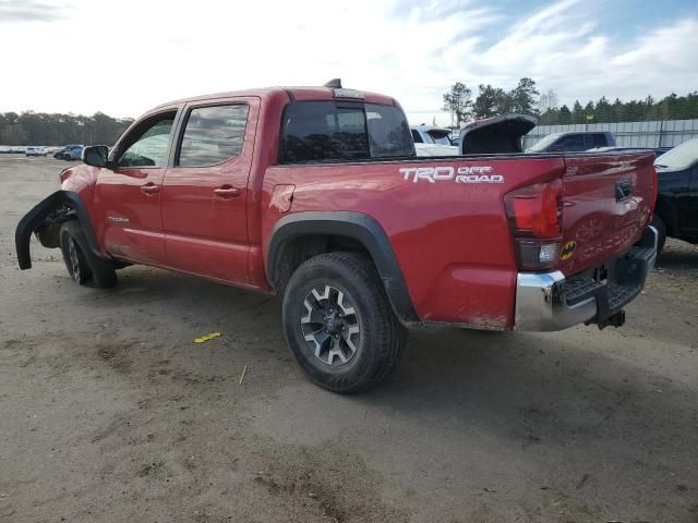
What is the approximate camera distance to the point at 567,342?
450cm

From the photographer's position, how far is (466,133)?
488cm

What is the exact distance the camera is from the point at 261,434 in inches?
123

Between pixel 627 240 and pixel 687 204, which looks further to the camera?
pixel 687 204

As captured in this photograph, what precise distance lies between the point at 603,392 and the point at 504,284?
4.65ft

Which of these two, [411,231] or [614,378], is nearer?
[411,231]

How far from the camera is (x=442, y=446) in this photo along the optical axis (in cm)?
301

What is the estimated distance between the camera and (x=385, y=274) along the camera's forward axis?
318 cm

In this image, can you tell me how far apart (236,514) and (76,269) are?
4670 millimetres

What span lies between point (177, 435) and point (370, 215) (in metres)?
1.64

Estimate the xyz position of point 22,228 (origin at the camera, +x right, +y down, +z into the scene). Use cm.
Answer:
(-342, -35, 585)

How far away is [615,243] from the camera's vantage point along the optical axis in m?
3.41

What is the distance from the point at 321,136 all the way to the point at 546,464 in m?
2.74

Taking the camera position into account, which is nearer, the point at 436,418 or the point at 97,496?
the point at 97,496

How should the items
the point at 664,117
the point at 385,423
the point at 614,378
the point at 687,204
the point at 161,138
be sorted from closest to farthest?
the point at 385,423 < the point at 614,378 < the point at 161,138 < the point at 687,204 < the point at 664,117

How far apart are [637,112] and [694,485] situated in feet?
93.9

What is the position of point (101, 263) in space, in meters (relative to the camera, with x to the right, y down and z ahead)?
(-2.63, 0.02, 5.96)

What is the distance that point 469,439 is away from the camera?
3076mm

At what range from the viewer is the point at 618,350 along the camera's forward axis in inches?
171

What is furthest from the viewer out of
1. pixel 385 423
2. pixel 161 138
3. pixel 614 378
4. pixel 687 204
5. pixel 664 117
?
pixel 664 117

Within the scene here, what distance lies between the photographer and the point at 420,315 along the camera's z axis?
3.14 m

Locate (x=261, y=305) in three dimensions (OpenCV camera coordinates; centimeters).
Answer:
(-87, 44, 551)

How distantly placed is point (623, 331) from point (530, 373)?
1331 millimetres
